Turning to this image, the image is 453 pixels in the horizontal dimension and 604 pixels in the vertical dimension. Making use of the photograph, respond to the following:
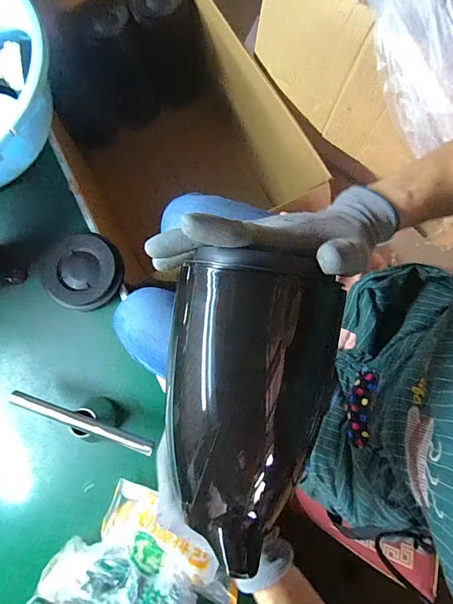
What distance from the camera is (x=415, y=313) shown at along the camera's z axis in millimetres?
481

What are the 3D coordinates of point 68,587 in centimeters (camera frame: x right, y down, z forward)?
(-17.9, 32.3, 42.9)

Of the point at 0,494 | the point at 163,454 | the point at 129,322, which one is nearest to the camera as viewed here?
the point at 163,454

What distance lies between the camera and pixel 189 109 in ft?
3.298

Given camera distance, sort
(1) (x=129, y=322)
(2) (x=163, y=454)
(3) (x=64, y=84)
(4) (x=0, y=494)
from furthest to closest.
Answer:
1. (3) (x=64, y=84)
2. (4) (x=0, y=494)
3. (1) (x=129, y=322)
4. (2) (x=163, y=454)

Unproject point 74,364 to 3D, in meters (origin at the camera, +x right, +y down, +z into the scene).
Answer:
(-0.232, 0.095, 0.572)

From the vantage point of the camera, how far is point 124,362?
577mm

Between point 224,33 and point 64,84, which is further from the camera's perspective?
point 64,84

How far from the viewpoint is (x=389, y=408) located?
1.322 ft

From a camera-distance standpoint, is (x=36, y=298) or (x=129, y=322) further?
(x=36, y=298)

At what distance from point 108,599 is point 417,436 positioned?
37.0 centimetres

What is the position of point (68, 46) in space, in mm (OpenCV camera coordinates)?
(-354, -572, 829)

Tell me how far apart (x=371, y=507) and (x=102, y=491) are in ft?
1.182

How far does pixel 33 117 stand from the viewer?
0.553 m

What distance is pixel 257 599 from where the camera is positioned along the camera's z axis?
11.38 inches

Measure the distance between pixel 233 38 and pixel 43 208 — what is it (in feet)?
1.647

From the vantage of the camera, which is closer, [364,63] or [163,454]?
[163,454]

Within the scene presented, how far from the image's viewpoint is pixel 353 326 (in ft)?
1.657

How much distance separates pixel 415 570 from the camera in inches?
21.11

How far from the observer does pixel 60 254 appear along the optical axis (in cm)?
57.1

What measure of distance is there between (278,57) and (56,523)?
847mm

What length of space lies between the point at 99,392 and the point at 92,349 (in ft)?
0.223

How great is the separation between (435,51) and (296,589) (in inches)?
23.83
